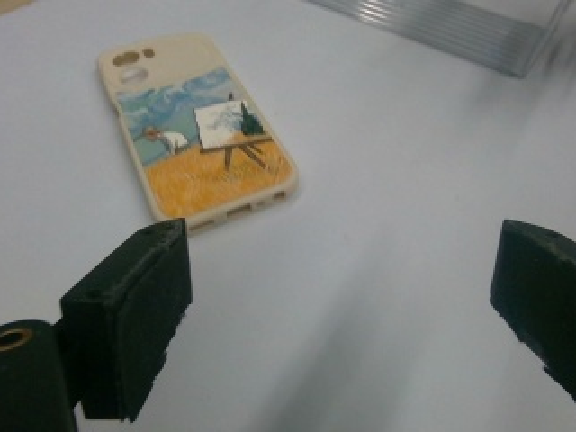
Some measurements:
Looking at the surface at (x=407, y=24) and the surface at (x=175, y=283), what sits nearer the lens is the surface at (x=175, y=283).
Ranking the surface at (x=531, y=411) and the surface at (x=157, y=157) by depth, the farther comes out as the surface at (x=157, y=157).
Between the surface at (x=319, y=101) and the surface at (x=472, y=310), the greater distance from the camera belongs to the surface at (x=319, y=101).
The camera is separated from the surface at (x=564, y=20) by 14 in.
The 3D distance between the surface at (x=157, y=157) and the surface at (x=175, y=283) comes to 6 in.
